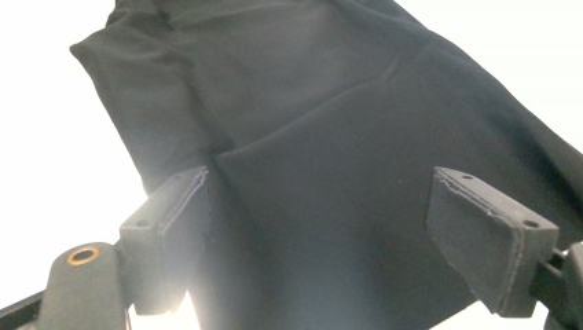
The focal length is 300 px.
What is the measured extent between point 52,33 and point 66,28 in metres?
0.011

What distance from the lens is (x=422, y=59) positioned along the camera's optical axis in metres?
0.187

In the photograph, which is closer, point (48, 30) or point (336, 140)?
point (336, 140)

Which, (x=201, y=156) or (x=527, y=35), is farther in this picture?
(x=527, y=35)

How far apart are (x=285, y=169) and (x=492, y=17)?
0.624 ft

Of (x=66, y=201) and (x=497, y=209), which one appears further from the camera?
(x=66, y=201)

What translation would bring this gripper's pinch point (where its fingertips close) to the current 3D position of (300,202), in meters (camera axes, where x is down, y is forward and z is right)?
(0.010, 0.018, -0.005)

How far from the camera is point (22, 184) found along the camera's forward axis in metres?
0.163

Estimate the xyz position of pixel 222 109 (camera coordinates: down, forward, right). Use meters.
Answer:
(-0.031, 0.169, -0.039)

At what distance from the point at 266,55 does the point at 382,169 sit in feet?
0.354

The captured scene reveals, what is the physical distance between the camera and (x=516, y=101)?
155 mm

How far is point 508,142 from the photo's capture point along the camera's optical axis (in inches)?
5.76

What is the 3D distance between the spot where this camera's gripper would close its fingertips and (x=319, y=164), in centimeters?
3.3

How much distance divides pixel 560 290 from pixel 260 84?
159mm

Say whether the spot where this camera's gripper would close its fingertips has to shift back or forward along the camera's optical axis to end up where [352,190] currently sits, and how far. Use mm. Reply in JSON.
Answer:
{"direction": "forward", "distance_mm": 23}

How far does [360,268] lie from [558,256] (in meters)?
0.060

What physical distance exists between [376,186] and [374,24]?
12.9cm

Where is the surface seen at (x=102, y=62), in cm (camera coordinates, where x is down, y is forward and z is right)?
(-6.6, 19.3, -12.2)

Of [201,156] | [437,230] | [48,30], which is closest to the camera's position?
[437,230]

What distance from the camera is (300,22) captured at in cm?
21.4

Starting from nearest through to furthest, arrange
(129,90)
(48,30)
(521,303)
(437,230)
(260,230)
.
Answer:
1. (521,303)
2. (437,230)
3. (260,230)
4. (129,90)
5. (48,30)

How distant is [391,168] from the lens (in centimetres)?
14.4

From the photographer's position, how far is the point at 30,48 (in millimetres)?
225

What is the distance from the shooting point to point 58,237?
145mm

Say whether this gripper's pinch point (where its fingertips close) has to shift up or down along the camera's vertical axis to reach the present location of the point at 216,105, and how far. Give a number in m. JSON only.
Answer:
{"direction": "up", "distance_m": 0.041}

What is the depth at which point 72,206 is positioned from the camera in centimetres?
15.3

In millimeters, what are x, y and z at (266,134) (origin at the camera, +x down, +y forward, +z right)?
(-16, 158, -13)
